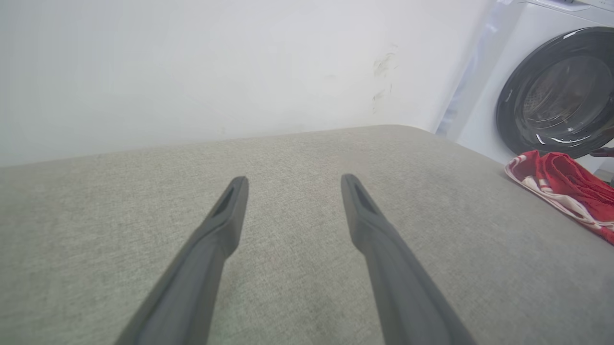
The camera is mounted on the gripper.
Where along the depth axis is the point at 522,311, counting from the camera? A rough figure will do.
16 centimetres

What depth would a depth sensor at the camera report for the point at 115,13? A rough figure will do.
32 centimetres

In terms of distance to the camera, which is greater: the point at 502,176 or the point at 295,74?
the point at 295,74

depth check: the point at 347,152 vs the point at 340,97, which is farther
the point at 340,97

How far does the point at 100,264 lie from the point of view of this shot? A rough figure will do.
13 centimetres

